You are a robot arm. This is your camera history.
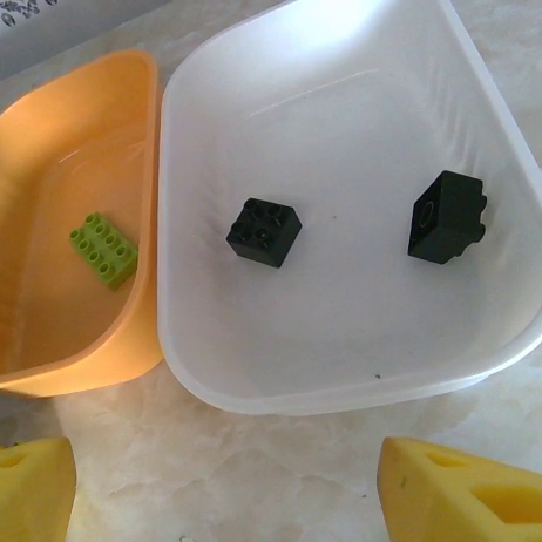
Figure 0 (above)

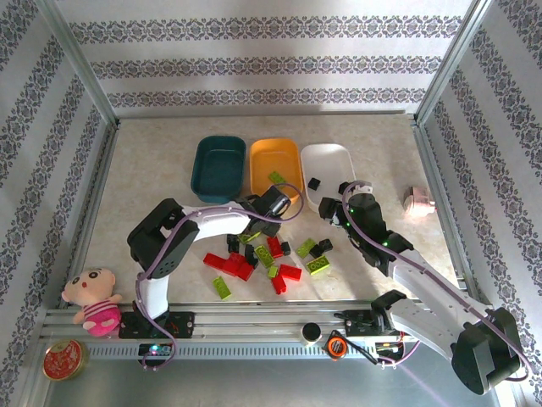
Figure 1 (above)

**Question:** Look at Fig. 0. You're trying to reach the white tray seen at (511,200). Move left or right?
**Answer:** right

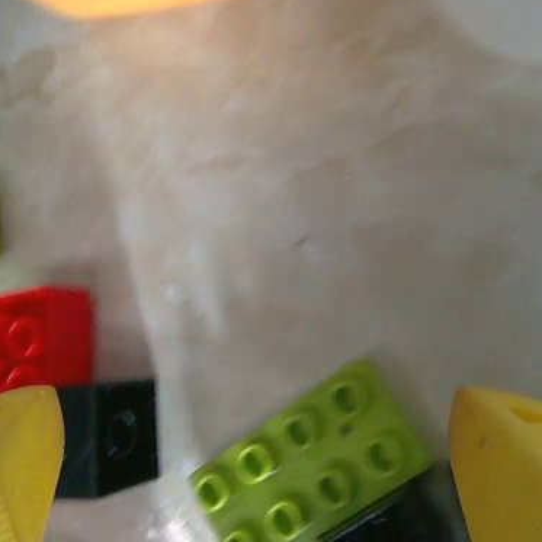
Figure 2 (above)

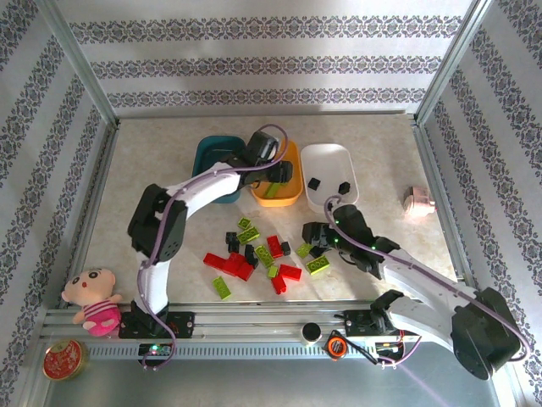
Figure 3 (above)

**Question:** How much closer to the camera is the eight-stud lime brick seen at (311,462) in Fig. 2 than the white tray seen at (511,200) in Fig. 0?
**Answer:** 3.6 cm

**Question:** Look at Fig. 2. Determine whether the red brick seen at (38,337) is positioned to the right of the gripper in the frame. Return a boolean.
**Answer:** false

